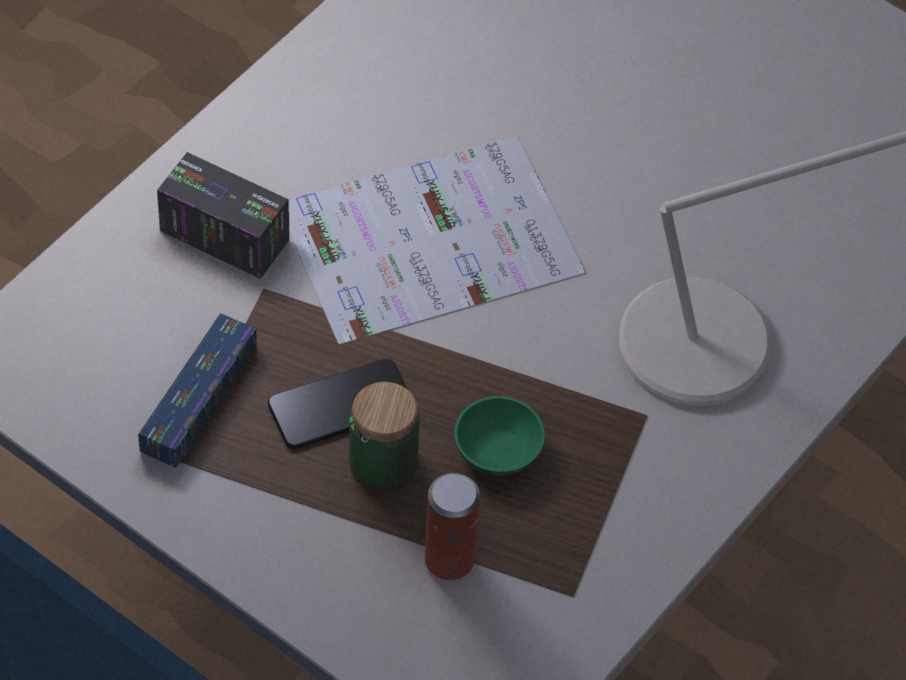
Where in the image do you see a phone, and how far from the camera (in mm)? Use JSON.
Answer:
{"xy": [326, 403], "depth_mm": 3216}

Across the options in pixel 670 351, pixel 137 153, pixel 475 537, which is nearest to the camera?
pixel 475 537

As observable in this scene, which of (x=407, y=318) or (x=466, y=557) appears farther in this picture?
(x=407, y=318)

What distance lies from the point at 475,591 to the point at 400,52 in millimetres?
743

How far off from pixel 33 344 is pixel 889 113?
104.5cm

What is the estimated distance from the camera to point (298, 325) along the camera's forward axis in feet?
10.774

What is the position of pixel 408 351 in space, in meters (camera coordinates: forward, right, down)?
(3.269, -0.049, 0.013)

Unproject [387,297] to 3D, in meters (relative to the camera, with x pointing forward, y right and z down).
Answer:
(3.310, -0.074, -0.047)

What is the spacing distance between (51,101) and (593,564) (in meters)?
1.451

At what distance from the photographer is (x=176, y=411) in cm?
317.0

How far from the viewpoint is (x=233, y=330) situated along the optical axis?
323.3cm

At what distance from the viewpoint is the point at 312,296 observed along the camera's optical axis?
3310 mm

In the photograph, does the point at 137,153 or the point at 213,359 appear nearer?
the point at 213,359

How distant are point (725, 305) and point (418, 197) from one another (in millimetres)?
378

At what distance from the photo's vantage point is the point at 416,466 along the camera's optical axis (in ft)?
10.402

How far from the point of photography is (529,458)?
317.7 cm

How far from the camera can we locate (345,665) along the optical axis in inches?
119.75

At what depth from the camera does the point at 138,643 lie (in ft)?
8.161
